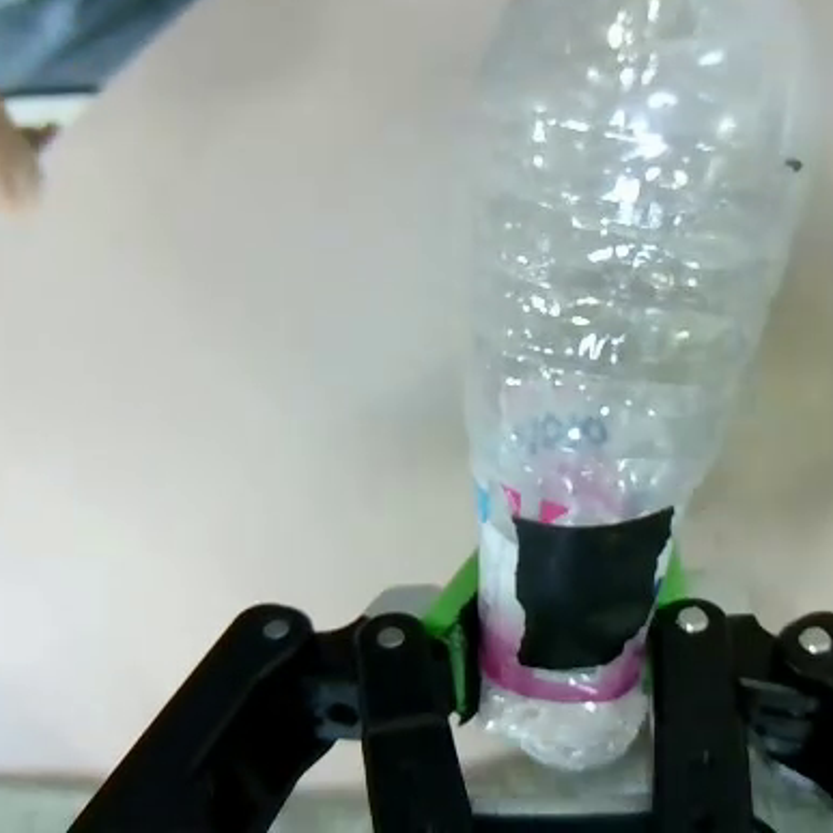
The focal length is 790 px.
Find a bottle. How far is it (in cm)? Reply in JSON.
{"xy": [638, 149], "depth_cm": 8.5}
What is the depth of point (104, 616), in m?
0.291
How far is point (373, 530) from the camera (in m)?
0.236
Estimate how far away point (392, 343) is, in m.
0.216
